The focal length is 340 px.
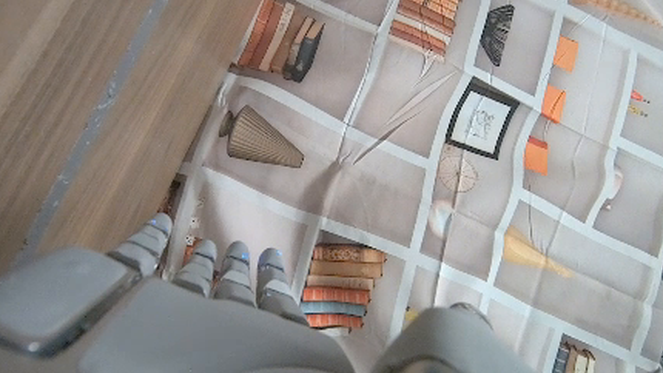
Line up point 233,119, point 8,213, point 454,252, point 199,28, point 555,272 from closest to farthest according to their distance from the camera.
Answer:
1. point 8,213
2. point 199,28
3. point 233,119
4. point 454,252
5. point 555,272

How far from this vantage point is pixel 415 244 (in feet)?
1.80

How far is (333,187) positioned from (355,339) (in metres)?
0.22

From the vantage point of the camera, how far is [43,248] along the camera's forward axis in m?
0.21

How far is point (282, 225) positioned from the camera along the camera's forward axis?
52.5cm

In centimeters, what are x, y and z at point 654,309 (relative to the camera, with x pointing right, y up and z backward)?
(55.3, -20.3, -69.1)

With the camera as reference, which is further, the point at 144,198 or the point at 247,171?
the point at 247,171

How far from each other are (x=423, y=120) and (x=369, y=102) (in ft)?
0.32

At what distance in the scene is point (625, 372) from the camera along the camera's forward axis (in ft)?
2.15

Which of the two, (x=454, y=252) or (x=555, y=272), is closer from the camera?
(x=454, y=252)

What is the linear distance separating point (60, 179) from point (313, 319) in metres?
0.40

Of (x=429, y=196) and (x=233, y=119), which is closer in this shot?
(x=233, y=119)

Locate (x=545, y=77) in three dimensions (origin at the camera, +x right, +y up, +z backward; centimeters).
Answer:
(36.6, 17.2, -70.2)

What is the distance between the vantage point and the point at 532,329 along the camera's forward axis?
0.62 metres

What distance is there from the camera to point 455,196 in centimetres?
59.5

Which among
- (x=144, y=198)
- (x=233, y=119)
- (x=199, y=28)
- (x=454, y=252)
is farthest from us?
(x=454, y=252)

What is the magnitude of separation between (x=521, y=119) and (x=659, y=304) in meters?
0.39

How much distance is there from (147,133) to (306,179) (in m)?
0.27

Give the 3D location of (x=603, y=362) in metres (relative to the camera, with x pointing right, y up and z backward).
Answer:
(0.454, -0.282, -0.649)

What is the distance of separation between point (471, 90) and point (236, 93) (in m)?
0.40

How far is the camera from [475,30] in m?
0.68

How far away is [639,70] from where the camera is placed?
30.05 inches

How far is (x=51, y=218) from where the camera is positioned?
0.669 feet
